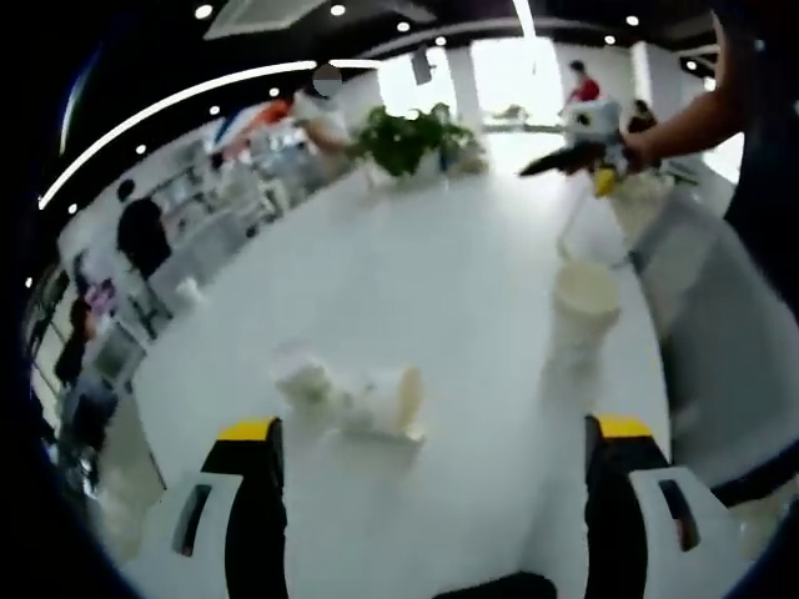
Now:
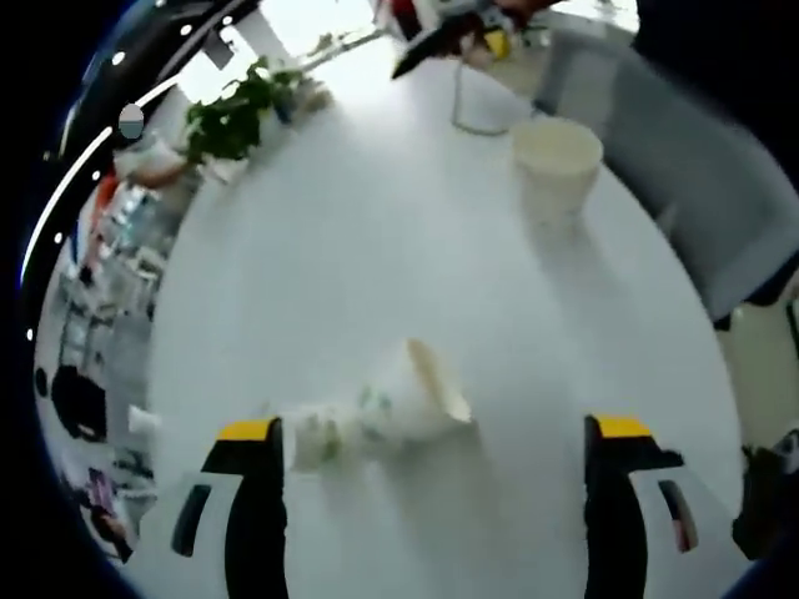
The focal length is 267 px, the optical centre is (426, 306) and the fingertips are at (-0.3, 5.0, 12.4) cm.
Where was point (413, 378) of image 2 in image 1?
[397, 391]
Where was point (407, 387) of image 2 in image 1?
[390, 393]
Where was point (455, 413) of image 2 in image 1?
[410, 435]
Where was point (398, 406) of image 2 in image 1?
[376, 397]
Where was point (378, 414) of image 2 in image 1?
[360, 392]
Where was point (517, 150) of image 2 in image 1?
[560, 280]
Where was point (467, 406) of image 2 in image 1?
[423, 429]
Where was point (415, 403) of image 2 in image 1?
[388, 407]
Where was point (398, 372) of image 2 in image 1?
[391, 380]
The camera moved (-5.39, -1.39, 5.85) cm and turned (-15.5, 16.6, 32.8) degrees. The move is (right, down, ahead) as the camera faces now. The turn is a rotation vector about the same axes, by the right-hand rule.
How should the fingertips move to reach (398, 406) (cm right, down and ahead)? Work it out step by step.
In image 1: (376, 397)
Lens distortion: small
Corrected for the turn = (376, 397) rotated by (15.5, -16.6, -32.8) degrees = (339, 362)
Shift in x = 339 - 398 = -59 px
Pixels from centre = 339 - 426 = -87 px
Depth = (focal length * move right - pixels from centre * move ahead) / shift = (267 * (-5.39) - (-87) * 5.85) / (-59) = (-1439.13 - (-508.95)) / (-59) = -930.18 / (-59) = 15.8 cm
Right of the camera ~ -1.7 cm
Down from the camera ~ 6.2 cm
Offset = (right, down, depth) - fingertips = (-1.7, 6.2, 15.8) - (-0.3, 5.0, 12.4) = (-1.4, 1.2, 3.4) cm
If I closed now, would that point be between the fingertips? no
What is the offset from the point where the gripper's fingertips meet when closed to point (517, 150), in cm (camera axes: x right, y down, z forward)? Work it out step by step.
In image 1: (560, 280)
Lens distortion: noticeable, but triangulation still works here
Corrected for the turn = (560, 280) rotated by (15.5, -16.6, -32.8) degrees = (430, 162)
Shift in x = 430 - 517 = -87 px
Pixels from centre = 430 - 426 = 4 px
Depth = (focal length * move right - pixels from centre * move ahead) / shift = (267 * (-5.39) - 4 * 5.85) / (-87) = (-1439.13 - 23.4) / (-87) = -1462.53 / (-87) = 16.8 cm
Right of the camera ~ 6.9 cm
Down from the camera ~ -11.8 cm
Offset = (right, down, depth) - fingertips = (6.9, -11.8, 16.8) - (-0.3, 5.0, 12.4) = (7.2, -16.8, 4.4) cm
If I closed now, would that point be between the fingertips? no
